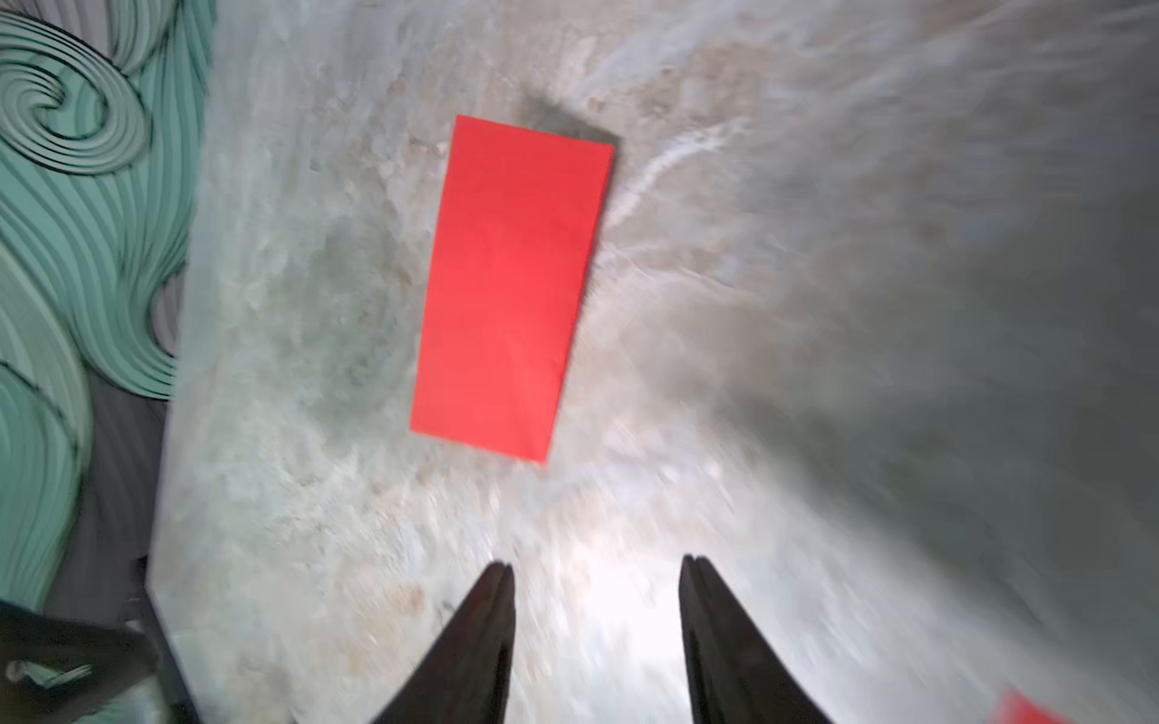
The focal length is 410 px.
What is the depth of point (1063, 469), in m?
0.09
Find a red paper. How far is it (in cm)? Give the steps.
Position in the image: (525, 184)
Opposite edges: (430, 274), (579, 304)
Span in the image = sqrt((579 - 430)^2 + (304 - 274)^2) = 152 px
True span: about 5.9 cm
Distance = focal length * true span / span in the image = 410 * 5.9 / 152 = 15.9 cm
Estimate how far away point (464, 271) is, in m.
0.16
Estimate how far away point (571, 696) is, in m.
0.16
